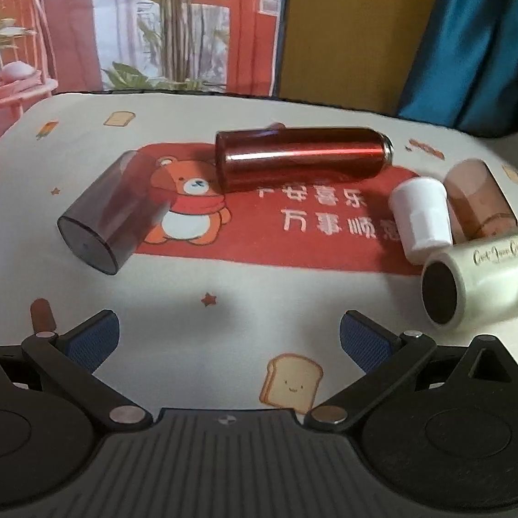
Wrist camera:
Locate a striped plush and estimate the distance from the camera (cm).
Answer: This image doesn't seem to have a striped plush in it.
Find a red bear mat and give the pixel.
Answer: column 280, row 220
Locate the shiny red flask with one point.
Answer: column 303, row 160
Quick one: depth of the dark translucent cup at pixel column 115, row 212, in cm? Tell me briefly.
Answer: Depth: 26.3 centimetres.
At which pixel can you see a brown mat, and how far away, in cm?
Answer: The camera can't see the brown mat from here.
